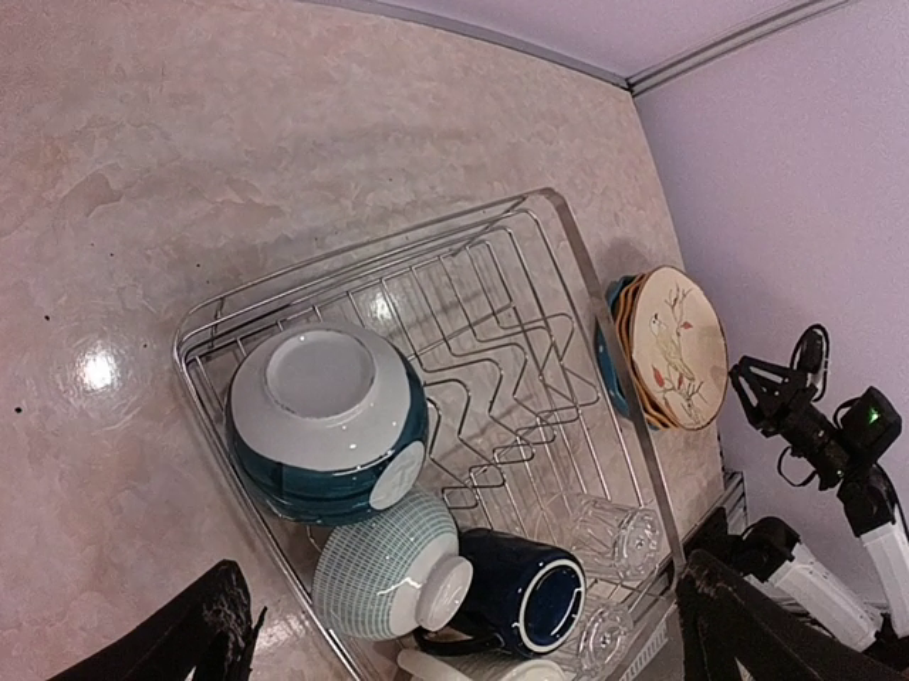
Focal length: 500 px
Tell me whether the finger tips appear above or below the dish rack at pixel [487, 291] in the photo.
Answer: below
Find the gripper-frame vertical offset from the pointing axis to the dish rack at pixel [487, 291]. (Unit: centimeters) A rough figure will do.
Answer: down by 8
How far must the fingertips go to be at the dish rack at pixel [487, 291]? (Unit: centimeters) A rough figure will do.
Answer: 39
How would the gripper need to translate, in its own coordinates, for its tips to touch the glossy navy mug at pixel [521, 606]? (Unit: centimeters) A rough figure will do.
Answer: right by 4, then down by 19, then forward by 12
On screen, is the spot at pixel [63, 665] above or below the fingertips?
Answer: below
